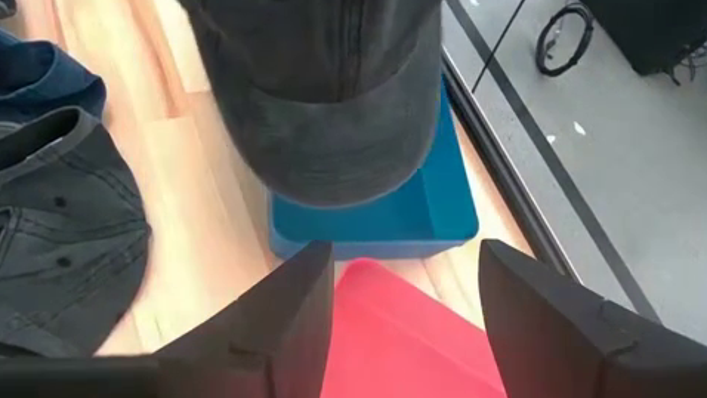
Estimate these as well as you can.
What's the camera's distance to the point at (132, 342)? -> 14.7 in
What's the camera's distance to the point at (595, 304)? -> 2.9 in
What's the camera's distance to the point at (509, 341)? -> 3.5 in
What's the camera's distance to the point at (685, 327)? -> 64.8 in
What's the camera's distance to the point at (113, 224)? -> 15.2 in
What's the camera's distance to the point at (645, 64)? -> 86.8 in
